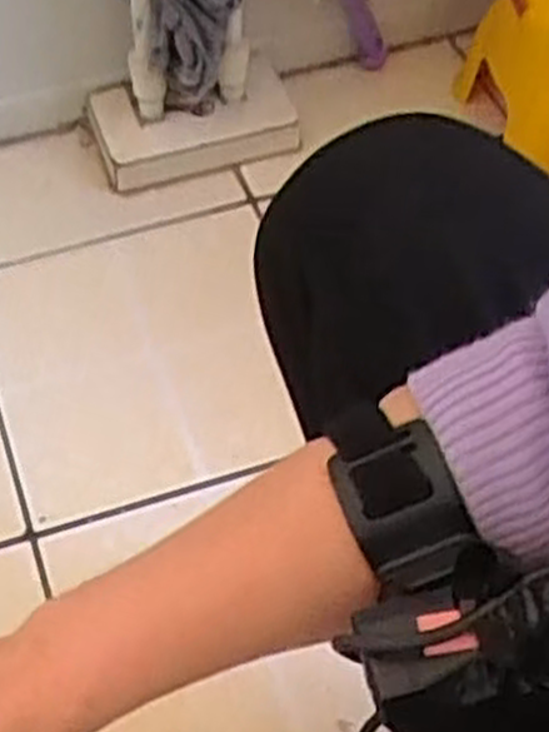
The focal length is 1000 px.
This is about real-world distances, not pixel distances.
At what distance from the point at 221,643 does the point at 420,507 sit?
0.081m

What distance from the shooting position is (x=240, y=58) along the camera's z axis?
1.052 meters

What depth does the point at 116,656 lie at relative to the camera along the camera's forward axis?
32.7cm

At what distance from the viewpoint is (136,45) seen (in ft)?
3.352

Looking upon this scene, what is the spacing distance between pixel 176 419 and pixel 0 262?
0.894ft

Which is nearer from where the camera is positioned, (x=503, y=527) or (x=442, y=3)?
(x=503, y=527)

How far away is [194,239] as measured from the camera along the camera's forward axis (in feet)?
3.528

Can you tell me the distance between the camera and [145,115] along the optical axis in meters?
1.091

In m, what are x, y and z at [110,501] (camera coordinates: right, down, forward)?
(-0.143, 0.118, 0.857)

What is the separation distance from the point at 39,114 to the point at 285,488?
34.47 inches

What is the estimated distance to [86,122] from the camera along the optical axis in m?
1.119

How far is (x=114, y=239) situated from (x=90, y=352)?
0.511 feet

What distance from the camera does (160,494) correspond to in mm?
858

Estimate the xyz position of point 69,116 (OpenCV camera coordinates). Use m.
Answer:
(-0.226, -0.268, 1.120)

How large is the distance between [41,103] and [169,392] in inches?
14.98

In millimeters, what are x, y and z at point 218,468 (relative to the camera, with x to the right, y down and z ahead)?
(-51, 92, 883)

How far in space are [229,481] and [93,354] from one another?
189 mm

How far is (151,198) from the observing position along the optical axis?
1082 millimetres

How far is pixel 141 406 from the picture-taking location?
918 millimetres
